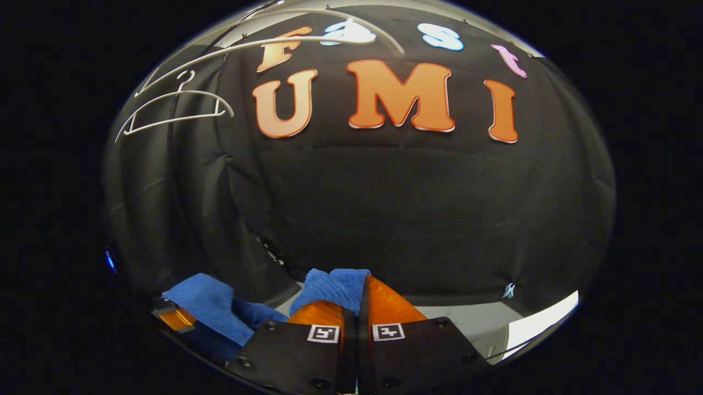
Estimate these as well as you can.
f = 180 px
How far does the camera sit from the point at <350, 289>? In centimeters, please.
10.5cm

the point at <490, 191> or the point at <239, 169> nearer to camera
The point at <490, 191>

How much distance separates the camera from the point at <294, 168>? In centimeters, please.
65.5cm

Judge whether the point at <318, 185> lies more than 27cm away from the camera. True or false?
True

Check whether the distance from the camera to the point at <413, 241> exceeds 32cm. True or false?
True

How far away does the point at <350, 175> sit from the point where this was shot? In centimeters, please.
62.5cm

